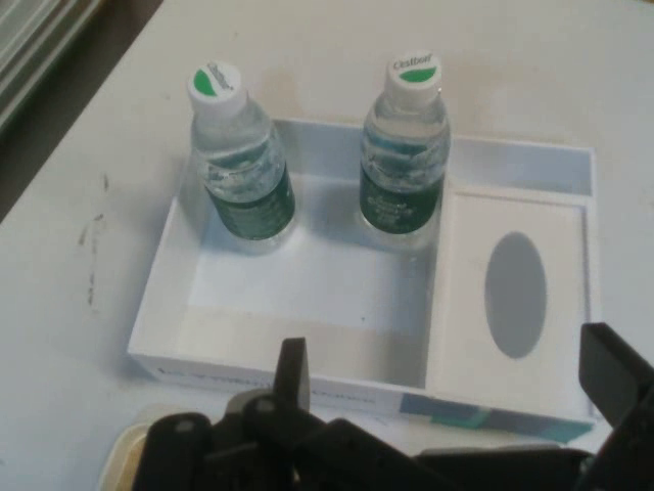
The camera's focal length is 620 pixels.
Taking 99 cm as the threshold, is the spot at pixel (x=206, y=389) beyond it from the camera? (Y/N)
N
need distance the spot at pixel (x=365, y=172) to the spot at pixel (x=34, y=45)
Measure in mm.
484 mm
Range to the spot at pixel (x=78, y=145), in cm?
58 cm
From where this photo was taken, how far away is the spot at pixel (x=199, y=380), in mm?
445 mm
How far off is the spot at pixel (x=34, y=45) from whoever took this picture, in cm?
71 cm
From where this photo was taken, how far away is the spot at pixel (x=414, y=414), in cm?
44 cm
